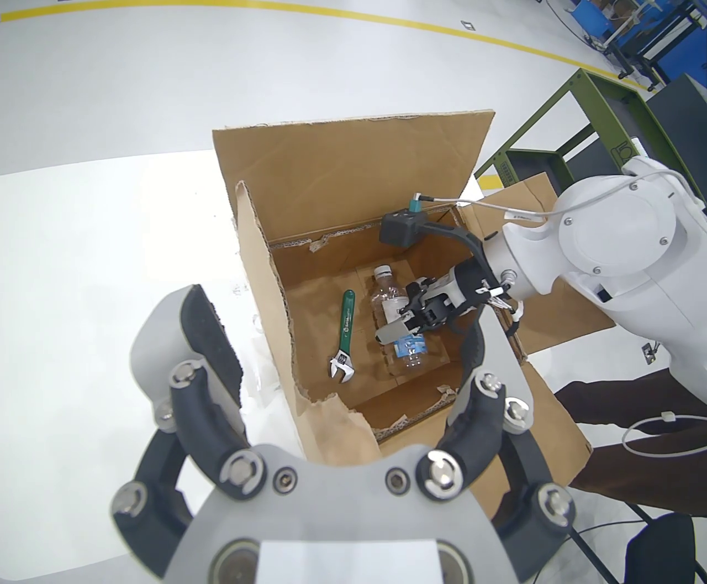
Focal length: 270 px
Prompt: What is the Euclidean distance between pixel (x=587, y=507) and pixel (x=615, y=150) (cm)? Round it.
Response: 152 cm

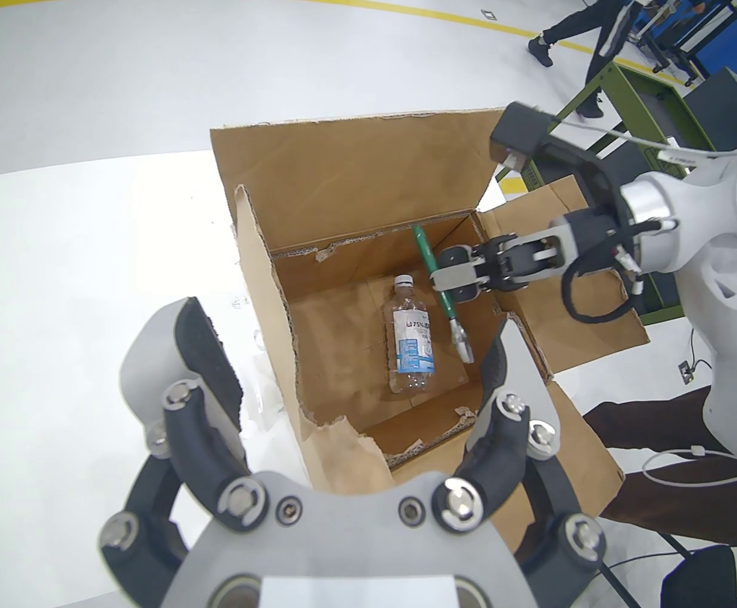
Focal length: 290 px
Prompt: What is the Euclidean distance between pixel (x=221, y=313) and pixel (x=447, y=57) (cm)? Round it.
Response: 229 cm

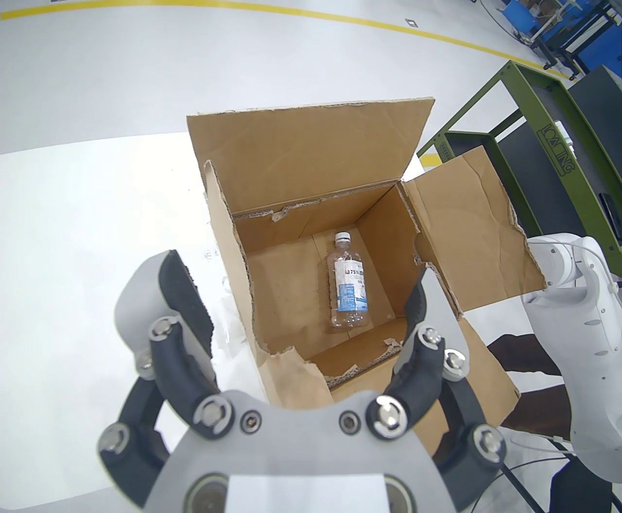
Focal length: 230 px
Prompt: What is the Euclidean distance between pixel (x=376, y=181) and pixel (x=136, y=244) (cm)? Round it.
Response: 42 cm

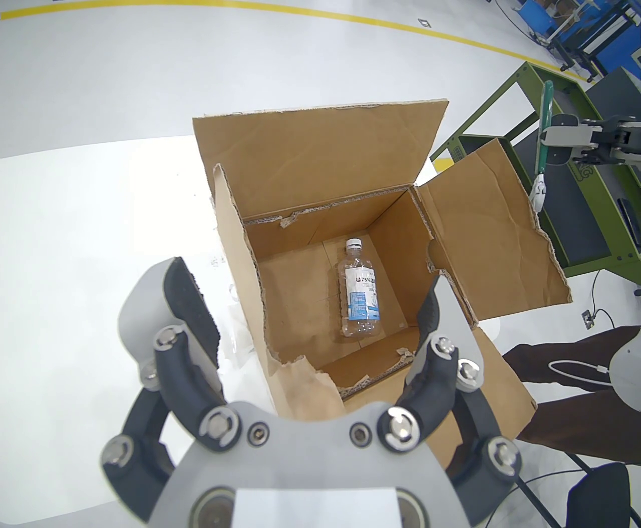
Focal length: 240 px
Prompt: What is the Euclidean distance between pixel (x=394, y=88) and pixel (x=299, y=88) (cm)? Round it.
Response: 76 cm

